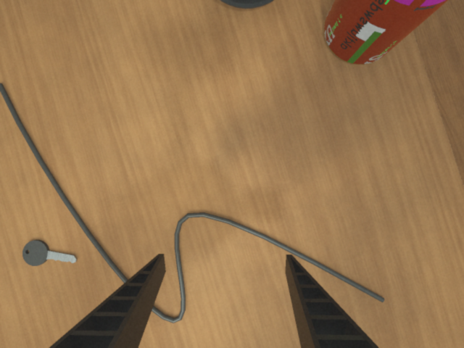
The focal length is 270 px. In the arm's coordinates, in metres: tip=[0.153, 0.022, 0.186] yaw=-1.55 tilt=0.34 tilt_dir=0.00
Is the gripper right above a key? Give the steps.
Key: at (43, 254)
Where the gripper would land: (230, 230)
Offset right in the picture ≈ -0.176 m
Offset up in the picture ≈ -0.021 m
Picture right, in the arm's axes = (cos(yaw), sin(yaw)) = (cos(-1.55), sin(-1.55)) = (0.021, -1.000)
Picture up, in the arm's axes = (-sin(yaw), cos(yaw)) = (1.000, 0.021)
Move = offset right × picture right + offset up × picture up = -0.176 × (0.021, -1.000) + (-0.021) × (1.000, 0.021) = (-0.025, 0.176) m
Target = tip + move = (0.153, 0.022) + (-0.025, 0.176) = (0.128, 0.198) m
Distance to move = √((-0.025)² + 0.176²) = 0.178 m
Lined up (within 0.02 m)? 0.178 ≥ 0.02, so no
